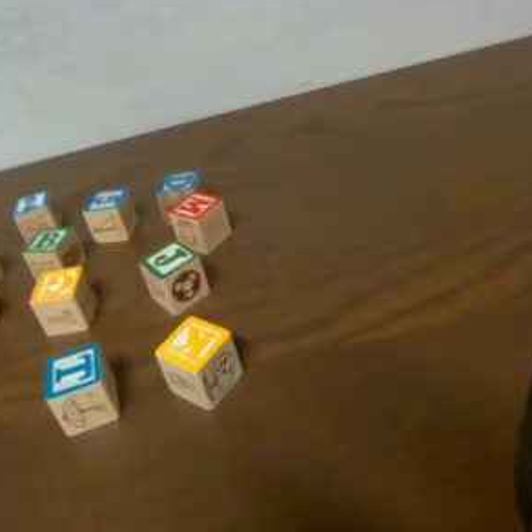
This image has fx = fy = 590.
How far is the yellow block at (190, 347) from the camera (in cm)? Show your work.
Physical size ≈ 2.8 cm
Edge pixels: (175, 363), (213, 324)
Size in pixels = √((213 − 175)² + (363 − 324)²) = 54 px
Distance = focal length × physical size / size in pixels = 590 × 2.8 / 54 = 30.6 cm
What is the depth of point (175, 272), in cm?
36.0
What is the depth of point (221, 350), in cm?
29.8
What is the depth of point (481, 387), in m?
0.275
